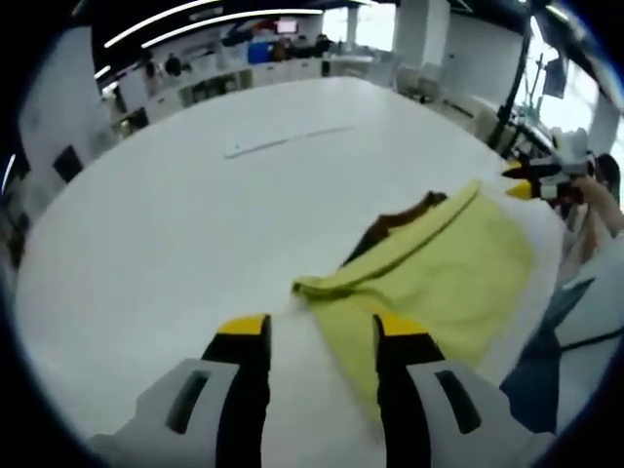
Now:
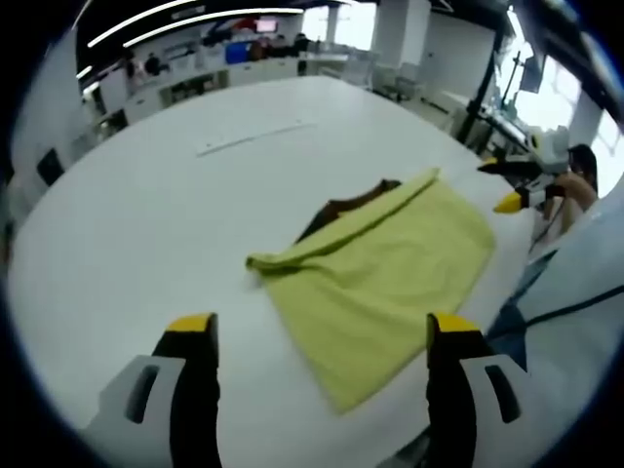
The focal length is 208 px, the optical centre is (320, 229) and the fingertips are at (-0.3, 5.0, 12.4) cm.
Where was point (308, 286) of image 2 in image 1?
[360, 311]
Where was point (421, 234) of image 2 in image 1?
[468, 253]
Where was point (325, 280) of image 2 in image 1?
[377, 304]
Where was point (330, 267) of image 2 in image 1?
[383, 291]
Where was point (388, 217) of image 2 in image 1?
[437, 235]
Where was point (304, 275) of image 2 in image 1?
[356, 299]
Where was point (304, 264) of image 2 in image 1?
[357, 288]
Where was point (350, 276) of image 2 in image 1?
[402, 300]
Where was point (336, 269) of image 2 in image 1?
[389, 293]
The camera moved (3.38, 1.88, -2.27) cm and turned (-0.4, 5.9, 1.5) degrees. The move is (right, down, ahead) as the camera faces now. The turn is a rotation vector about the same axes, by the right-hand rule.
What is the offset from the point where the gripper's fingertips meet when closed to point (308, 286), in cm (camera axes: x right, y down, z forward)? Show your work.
Same point in image 1: (360, 311)
Lens distortion: too large to triangulate
Depth by eye: about 21.5 cm
Right of the camera: about -1.3 cm
Down from the camera: about 6.1 cm
From the fingertips = (right, down, depth) - fingertips = (-1.3, 6.1, 21.5) - (-0.3, 5.0, 12.4) = (-1.0, 1.1, 9.1) cm
Would closing now pinch that exact spot? no
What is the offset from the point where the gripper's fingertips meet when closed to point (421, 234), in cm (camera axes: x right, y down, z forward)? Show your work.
Same point in image 1: (468, 253)
Lens distortion: too large to triangulate
Depth by eye: about 27.1 cm
Right of the camera: about 14.4 cm
Down from the camera: about 0.8 cm
From the fingertips = (right, down, depth) - fingertips = (14.4, 0.8, 27.1) - (-0.3, 5.0, 12.4) = (14.7, -4.2, 14.7) cm
Would closing now pinch that exact spot? no
